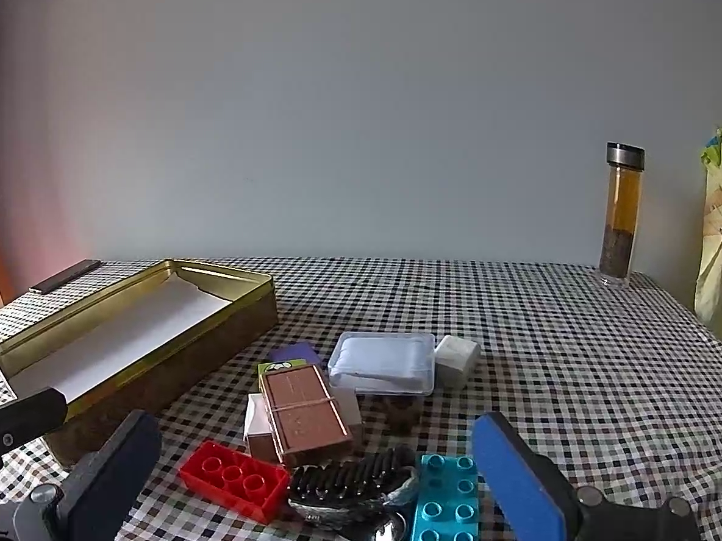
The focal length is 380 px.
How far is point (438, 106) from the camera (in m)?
0.497
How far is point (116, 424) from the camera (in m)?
0.254
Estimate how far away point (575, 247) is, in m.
0.526
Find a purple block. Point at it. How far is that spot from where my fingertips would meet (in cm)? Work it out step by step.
Where the fingertips would meet: pixel (321, 412), depth ≈ 12.9 cm
Purple block: pixel (303, 349), depth ≈ 33.4 cm
Forward = object depth - fingertip depth = 33.4 - 12.9 = 20.5 cm
Right of the fingertips ≈ -1.4 cm
Down from the fingertips ≈ 0.0 cm
Total distance = √(forward² + right² + down²) = √(20.5² + (-1.4)² + 0.0²) = 20.5 cm
